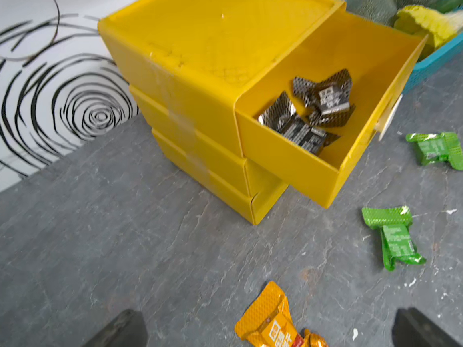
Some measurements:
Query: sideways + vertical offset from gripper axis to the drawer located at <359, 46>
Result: The gripper should go 108 mm to the right and 65 mm up.
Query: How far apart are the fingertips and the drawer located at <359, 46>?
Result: 304 mm, roughly.
